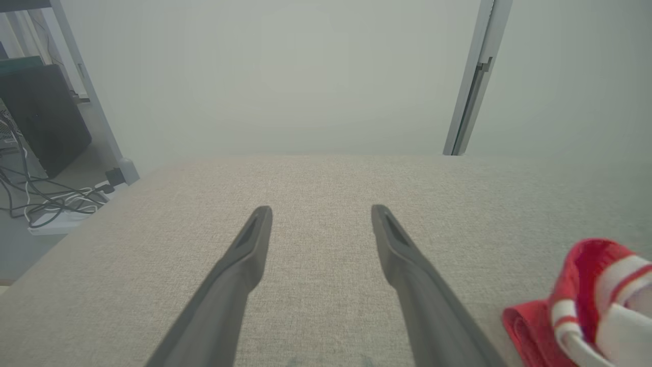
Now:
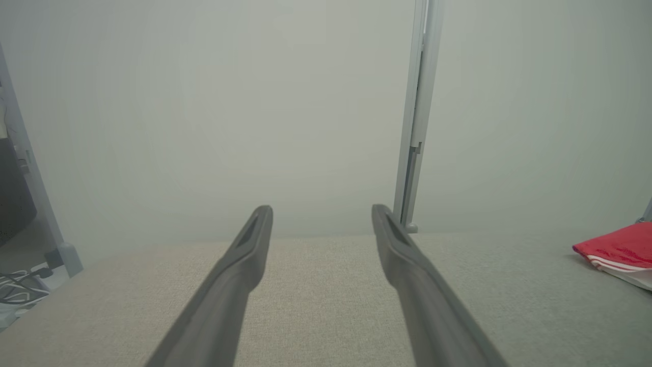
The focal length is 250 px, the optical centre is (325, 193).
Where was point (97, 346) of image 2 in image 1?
[175, 226]
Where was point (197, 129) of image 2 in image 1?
[243, 37]
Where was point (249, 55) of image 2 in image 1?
out of view
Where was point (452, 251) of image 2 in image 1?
[522, 171]
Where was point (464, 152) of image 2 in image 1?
[539, 74]
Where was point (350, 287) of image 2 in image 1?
[414, 193]
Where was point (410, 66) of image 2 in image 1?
out of view
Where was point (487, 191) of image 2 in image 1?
[557, 123]
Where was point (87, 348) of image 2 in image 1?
[166, 227]
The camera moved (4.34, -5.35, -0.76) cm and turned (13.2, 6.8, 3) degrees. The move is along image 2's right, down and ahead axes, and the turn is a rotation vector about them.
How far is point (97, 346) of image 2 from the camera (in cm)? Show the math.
Same point in image 1: (175, 226)
Lens distortion: too large to triangulate
Depth by eye ≈ 23.9 cm
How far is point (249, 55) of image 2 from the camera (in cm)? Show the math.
Same point in image 1: out of view, so can't triangulate
Depth by eye ≈ 57.7 cm
